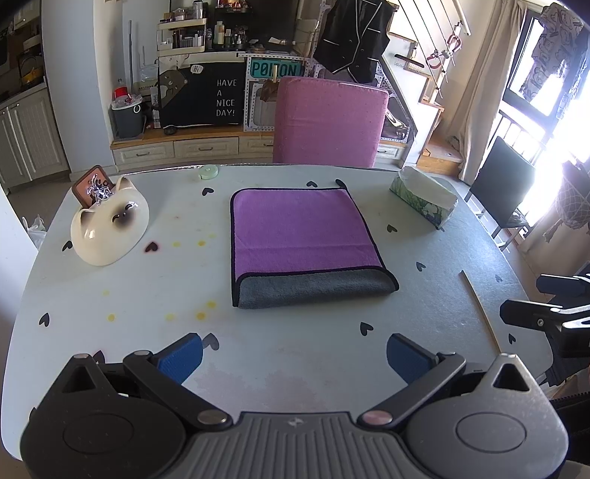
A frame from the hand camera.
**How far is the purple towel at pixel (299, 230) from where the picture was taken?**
The distance between the lens and the purple towel at pixel (299, 230) is 56.9cm.

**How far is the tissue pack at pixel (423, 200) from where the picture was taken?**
The distance between the lens and the tissue pack at pixel (423, 200) is 65.2cm.

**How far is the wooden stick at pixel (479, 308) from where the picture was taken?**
The distance between the lens and the wooden stick at pixel (479, 308) is 49.9cm.

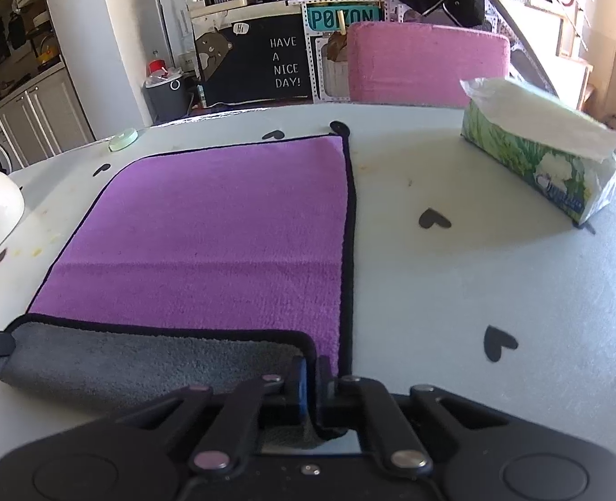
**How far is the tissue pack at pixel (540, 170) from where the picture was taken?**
The distance between the lens and the tissue pack at pixel (540, 170) is 25.2cm.

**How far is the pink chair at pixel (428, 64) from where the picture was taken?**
The distance between the lens and the pink chair at pixel (428, 64) is 122.6cm.

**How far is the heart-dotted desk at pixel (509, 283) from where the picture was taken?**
The distance between the lens and the heart-dotted desk at pixel (509, 283) is 20.4cm.

